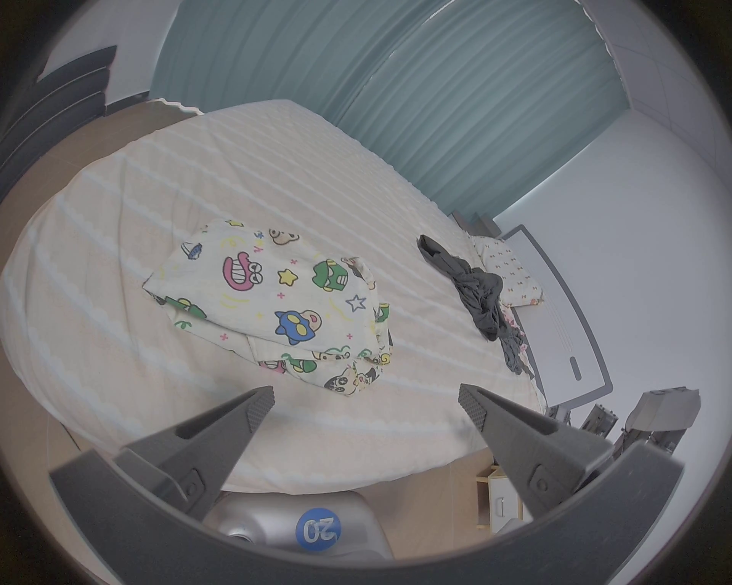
Range to point 197,389, in m?

0.147m

Is the distance from the camera to point 392,271 smaller than the distance from the camera to point 280,454? Answer yes or no.

no

What distance is point 383,363 from the camera at, in m?

0.288m

